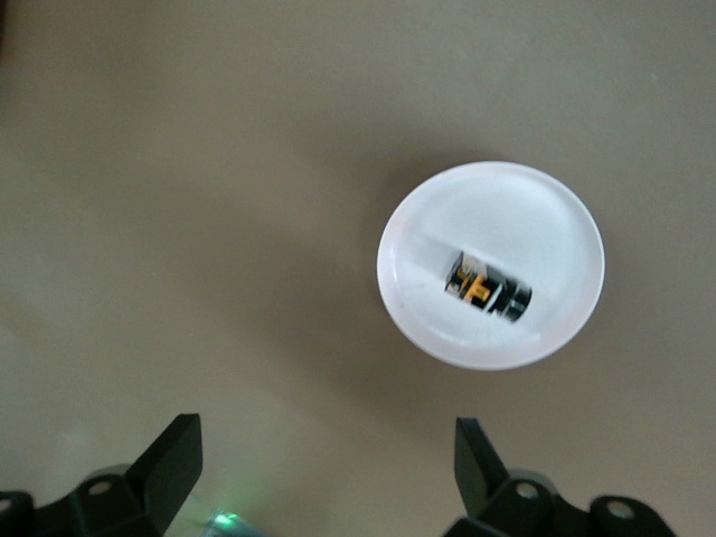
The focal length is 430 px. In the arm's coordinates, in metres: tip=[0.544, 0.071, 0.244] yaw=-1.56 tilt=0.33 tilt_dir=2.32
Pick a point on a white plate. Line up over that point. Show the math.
White plate: pixel (503, 213)
Where the gripper would land: (412, 249)
Gap right in the image ≈ 0.075 m
Gap up in the image ≈ 0.036 m
Image right, in the arm's axes = (cos(yaw), sin(yaw)) = (cos(-1.56), sin(-1.56)) = (0.011, -1.000)
Image up, in the arm's axes = (-sin(yaw), cos(yaw)) = (1.000, 0.011)
Move = gap right · image right + gap up · image up = 0.075 · (0.011, -1.000) + 0.036 · (1.000, 0.011) = (0.037, -0.075) m
Target = tip + move = (0.544, 0.071) + (0.037, -0.075) = (0.581, -0.004) m
Length of the move = √(0.037² + (-0.075)²) = 0.084 m
Already lined up (within 0.02 m)? 0.084 ≥ 0.02, so no
